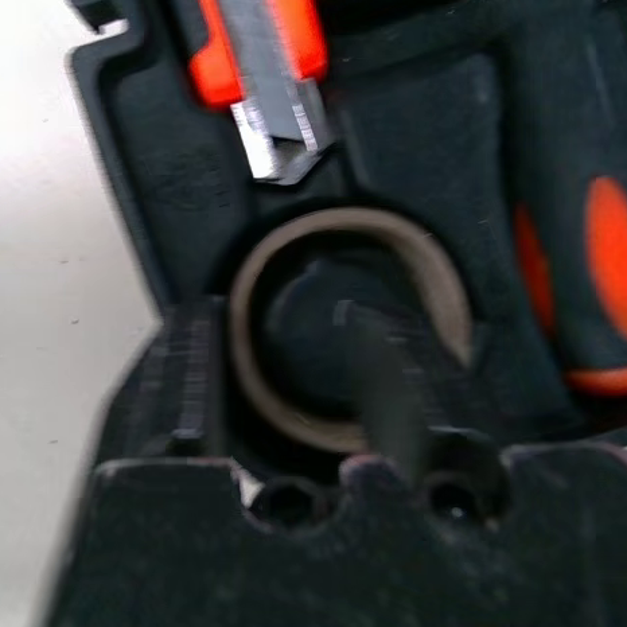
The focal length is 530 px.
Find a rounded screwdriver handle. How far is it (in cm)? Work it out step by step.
Position in the image: (614, 284)
Endpoints: (533, 32), (624, 394)
Apparent span = √((624 − 533)² + (394 − 32)²) = 373 px
True span ≈ 7.5 cm
Depth = focal length × true span ÷ apparent span = 530 × 7.5 ÷ 373 = 10.7 cm
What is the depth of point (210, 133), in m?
0.11
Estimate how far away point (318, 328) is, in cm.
11.4
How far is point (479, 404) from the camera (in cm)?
7.5
